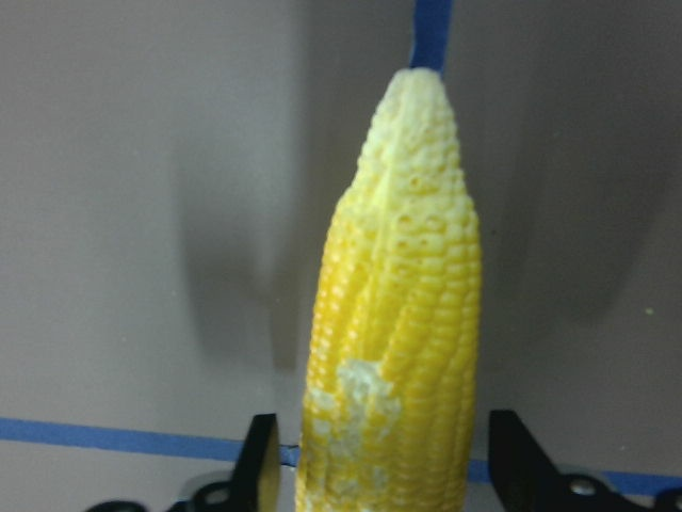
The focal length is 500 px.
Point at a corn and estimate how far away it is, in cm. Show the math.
Position in the image: (389, 397)
Edges: (319, 287), (479, 300)
Apparent span = √((479 - 319)² + (300 - 287)²) = 161 px
True span ≈ 3.9 cm
Depth = focal length · true span / apparent span = 500 · 3.9 / 161 = 12.1 cm
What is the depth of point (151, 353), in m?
0.17
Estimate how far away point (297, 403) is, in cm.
17.3
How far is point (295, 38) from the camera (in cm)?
13.1
